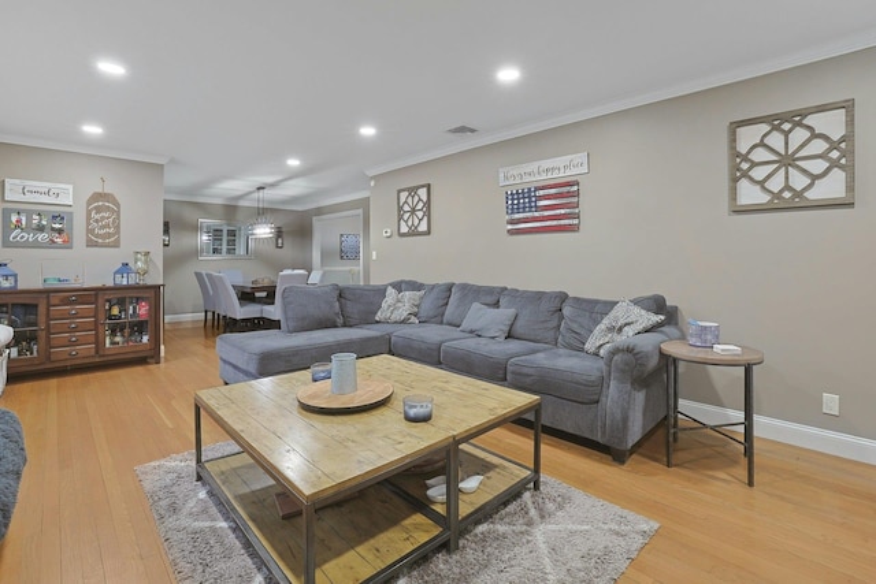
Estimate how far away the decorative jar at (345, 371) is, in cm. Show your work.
Opposite edges: (344, 352), (344, 394)
True span ≈ 19.1 cm
Span in pixels = 394 - 352 = 42 px
Focal length ≈ 440 px
Depth = focal length × true span / span in pixels = 440 × 19.1 / 42 = 200.1 cm
